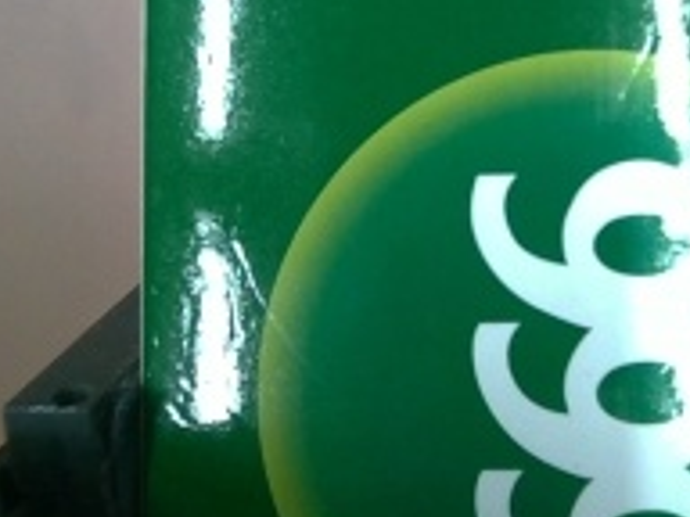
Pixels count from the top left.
Checking: how far is point (336, 98) from my camera right now, in cm? Tell me briefly.
About 6.9 centimetres from the camera.
Point to a green carton.
(591, 281)
